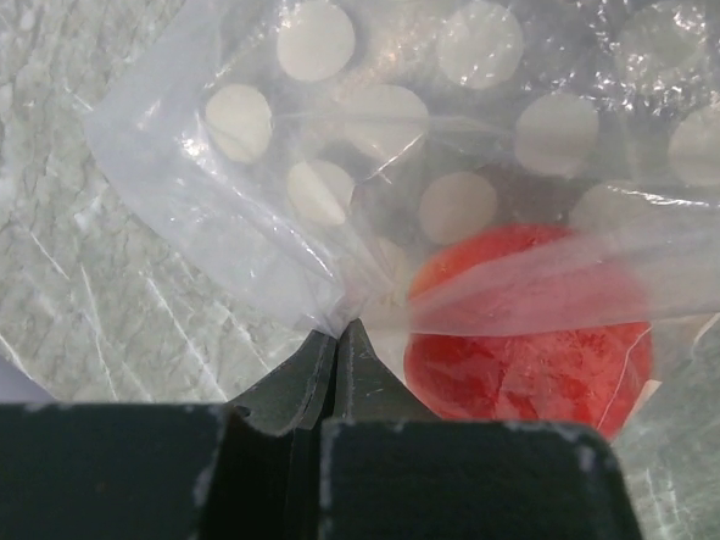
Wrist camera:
point x=232, y=1 z distance from camera ... 18 cm
point x=330, y=332 camera range ... 13 cm
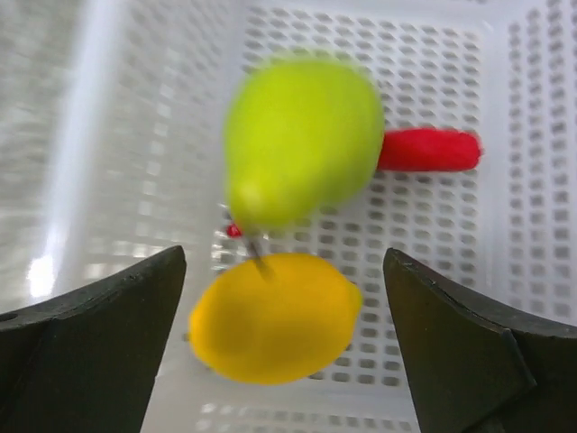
point x=551, y=309 z distance from camera ... 19 cm
point x=363, y=367 camera range ... 23 cm
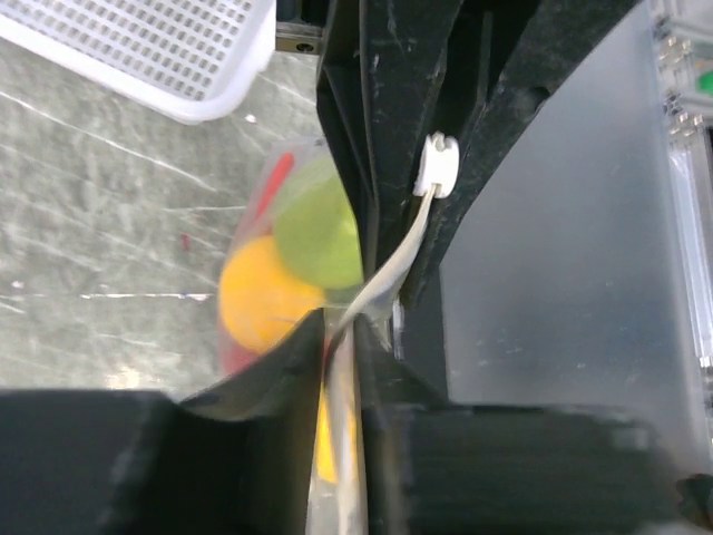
point x=214, y=338 z distance from camera ... 39 cm
point x=54, y=326 camera range ... 35 cm
